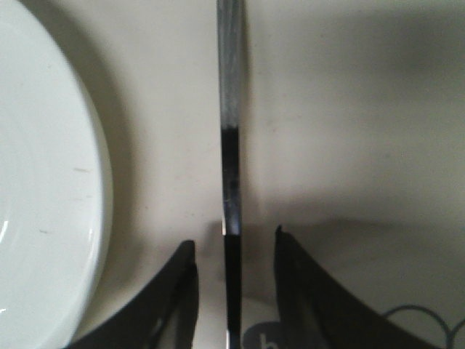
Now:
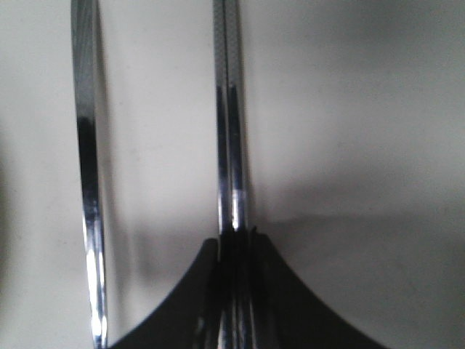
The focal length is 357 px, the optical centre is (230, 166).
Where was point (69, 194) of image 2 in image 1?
[199, 165]
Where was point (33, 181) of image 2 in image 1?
[162, 151]
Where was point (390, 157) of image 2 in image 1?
out of view
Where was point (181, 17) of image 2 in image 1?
out of view
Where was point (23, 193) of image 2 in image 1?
[152, 162]
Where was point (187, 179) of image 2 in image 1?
[327, 152]
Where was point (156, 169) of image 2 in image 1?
[293, 141]
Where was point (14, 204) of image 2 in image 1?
[141, 174]
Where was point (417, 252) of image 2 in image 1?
out of view
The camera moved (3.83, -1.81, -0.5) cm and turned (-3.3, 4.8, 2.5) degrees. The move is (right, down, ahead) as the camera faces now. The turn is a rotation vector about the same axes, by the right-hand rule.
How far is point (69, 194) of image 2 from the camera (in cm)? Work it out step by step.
Match in image 1: (199, 165)
Lens distortion: small
Corrected for the turn = (199, 165) rotated by (3.3, -4.8, -2.5) degrees = (168, 146)
Shift in x = 168 − 69 = 99 px
Pixels from centre = 168 − 230 = -62 px
Depth = (focal length × move right − pixels from centre × move ahead) / shift = (357 × 3.83 − (-62) × (-0.5)) / 99 = (1367.31 − 31) / 99 = 1336.31 / 99 = 13.5 cm
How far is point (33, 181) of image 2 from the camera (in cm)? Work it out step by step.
Match in image 1: (162, 151)
Lens distortion: small
Corrected for the turn = (162, 151) rotated by (3.3, -4.8, -2.5) degrees = (129, 134)
Shift in x = 129 − 33 = 96 px
Pixels from centre = 129 − 230 = -101 px
Depth = (focal length × move right − pixels from centre × move ahead) / shift = (357 × 3.83 − (-101) × (-0.5)) / 96 = (1367.31 − 50.5) / 96 = 1316.81 / 96 = 13.7 cm
